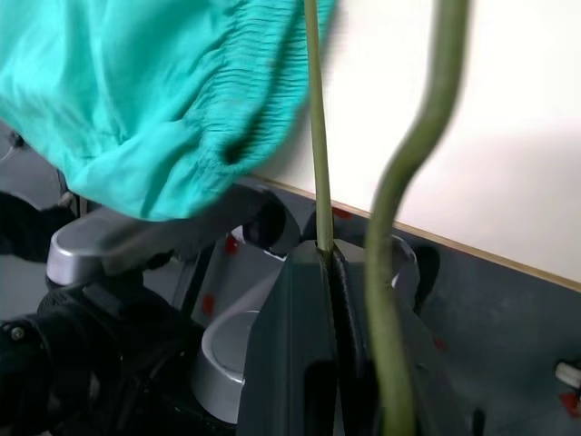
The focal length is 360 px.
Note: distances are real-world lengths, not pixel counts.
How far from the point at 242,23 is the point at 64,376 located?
0.831 ft

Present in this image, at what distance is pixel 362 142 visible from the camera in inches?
5.24

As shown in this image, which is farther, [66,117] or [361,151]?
[66,117]

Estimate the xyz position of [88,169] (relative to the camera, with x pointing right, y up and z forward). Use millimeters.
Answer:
(-102, 24, 185)

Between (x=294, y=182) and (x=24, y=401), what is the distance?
23.5 centimetres

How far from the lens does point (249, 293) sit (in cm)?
32.9

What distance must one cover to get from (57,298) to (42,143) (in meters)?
0.129

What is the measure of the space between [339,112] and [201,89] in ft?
0.198

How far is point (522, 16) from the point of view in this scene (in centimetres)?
11.2

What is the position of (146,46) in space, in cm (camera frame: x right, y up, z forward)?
(-6.5, 7.9, 16.5)

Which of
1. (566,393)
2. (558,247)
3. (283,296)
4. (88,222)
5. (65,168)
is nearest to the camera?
(283,296)

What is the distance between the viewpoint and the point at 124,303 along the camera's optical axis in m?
0.300

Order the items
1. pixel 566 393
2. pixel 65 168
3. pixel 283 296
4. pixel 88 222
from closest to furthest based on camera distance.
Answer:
1. pixel 283 296
2. pixel 65 168
3. pixel 88 222
4. pixel 566 393

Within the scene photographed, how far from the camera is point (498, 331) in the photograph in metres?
0.734

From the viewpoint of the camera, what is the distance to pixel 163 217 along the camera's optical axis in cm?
17.3

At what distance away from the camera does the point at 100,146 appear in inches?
8.74

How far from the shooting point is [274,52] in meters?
0.138

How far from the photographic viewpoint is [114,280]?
0.335 metres

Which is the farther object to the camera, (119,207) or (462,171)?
(119,207)

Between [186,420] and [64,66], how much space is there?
255 millimetres

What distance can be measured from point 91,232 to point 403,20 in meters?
0.389

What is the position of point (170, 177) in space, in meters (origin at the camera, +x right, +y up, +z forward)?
(-0.052, 0.018, 0.161)

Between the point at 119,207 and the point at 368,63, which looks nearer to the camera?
the point at 368,63
